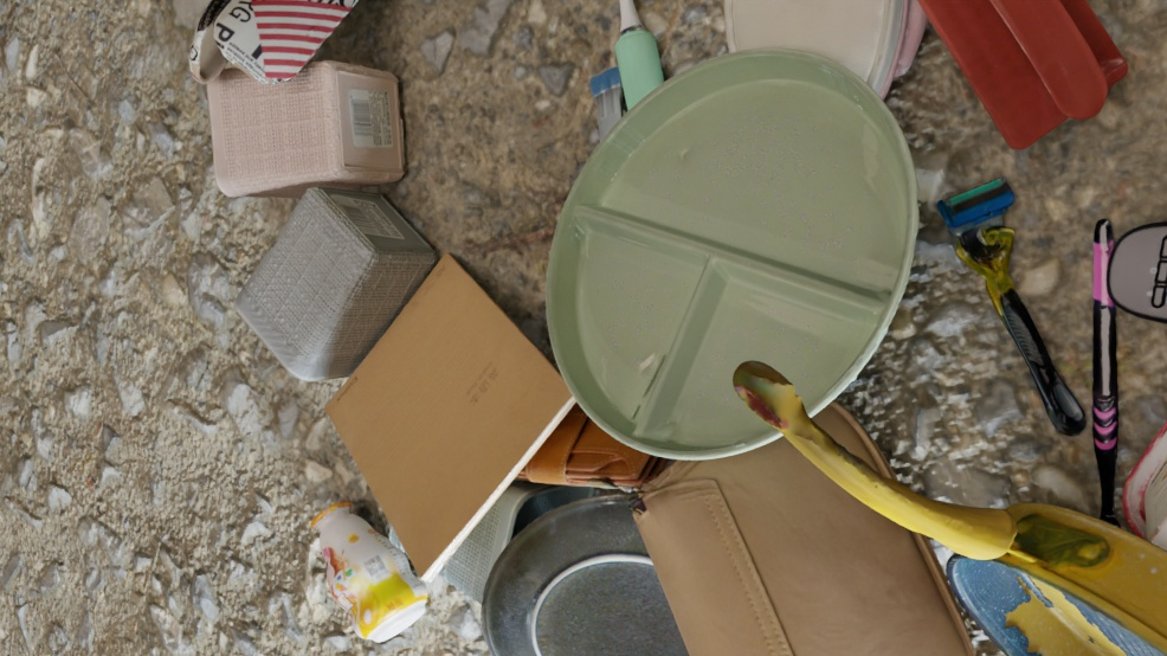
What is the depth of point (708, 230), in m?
0.580
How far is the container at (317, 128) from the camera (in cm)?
78.5
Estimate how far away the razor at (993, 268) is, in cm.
57.9
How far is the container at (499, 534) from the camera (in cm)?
75.4
